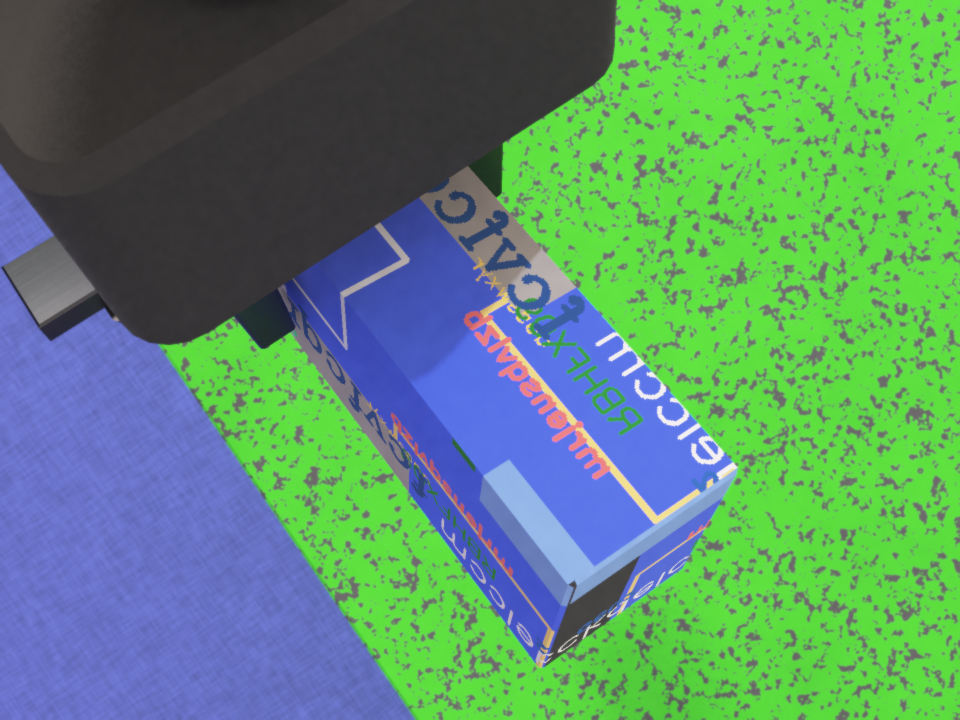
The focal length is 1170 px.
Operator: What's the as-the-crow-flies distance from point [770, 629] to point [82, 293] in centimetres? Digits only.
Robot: 46.3
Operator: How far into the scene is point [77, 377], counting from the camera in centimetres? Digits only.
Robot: 129.7
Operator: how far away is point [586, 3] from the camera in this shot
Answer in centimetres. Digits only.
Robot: 19.5
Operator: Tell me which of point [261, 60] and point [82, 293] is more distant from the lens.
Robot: point [82, 293]
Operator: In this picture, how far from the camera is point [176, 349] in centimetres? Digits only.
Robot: 58.1
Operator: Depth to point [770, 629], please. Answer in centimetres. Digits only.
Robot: 59.0
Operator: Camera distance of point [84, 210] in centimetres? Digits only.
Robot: 16.1
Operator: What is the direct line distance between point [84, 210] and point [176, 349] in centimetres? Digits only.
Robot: 43.1
